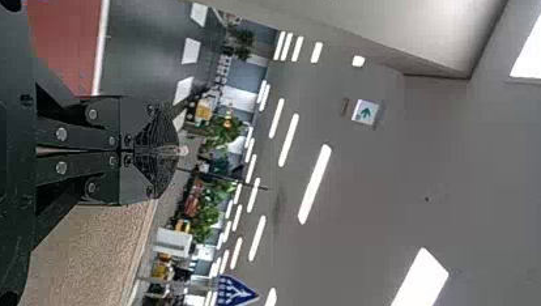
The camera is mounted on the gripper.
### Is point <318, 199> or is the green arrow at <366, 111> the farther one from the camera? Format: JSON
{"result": "point <318, 199>"}

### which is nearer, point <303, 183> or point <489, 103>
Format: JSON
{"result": "point <489, 103>"}

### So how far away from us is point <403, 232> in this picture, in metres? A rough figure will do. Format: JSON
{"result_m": 2.2}

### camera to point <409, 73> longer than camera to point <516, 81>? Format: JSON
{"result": true}

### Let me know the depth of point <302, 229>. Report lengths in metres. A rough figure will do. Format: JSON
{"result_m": 4.4}

